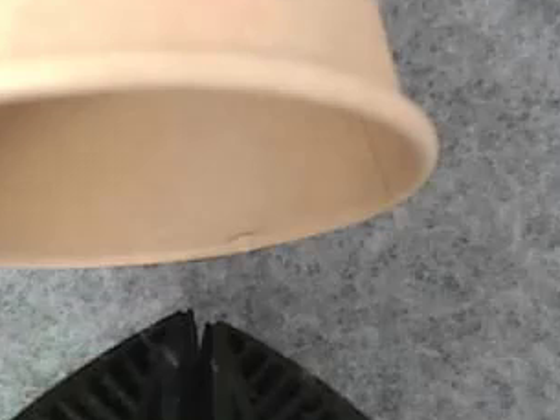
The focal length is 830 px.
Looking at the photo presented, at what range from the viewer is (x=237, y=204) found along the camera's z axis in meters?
0.127

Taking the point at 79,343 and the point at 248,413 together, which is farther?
the point at 79,343

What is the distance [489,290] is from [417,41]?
0.042 m

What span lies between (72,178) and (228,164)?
0.024 meters

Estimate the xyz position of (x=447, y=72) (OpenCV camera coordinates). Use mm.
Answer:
(27, -22, 137)

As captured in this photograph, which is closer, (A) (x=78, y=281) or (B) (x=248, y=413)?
(B) (x=248, y=413)

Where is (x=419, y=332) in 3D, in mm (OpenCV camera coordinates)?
(22, 20, 135)

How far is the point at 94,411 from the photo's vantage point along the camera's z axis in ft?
0.337

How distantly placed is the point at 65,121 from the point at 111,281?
1.03 inches

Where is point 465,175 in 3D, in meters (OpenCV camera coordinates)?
(0.030, -0.006, 0.137)

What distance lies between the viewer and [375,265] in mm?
135

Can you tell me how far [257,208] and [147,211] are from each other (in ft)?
0.055

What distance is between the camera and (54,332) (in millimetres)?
130

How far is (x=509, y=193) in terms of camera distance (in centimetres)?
13.7

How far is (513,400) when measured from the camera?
0.135 metres

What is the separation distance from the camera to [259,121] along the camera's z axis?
0.128 meters

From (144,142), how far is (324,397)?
4.8 centimetres

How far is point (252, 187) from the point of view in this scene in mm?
127

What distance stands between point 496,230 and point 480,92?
0.89 inches

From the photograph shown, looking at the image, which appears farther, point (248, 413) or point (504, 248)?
point (504, 248)

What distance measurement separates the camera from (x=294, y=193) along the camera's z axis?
0.125 m
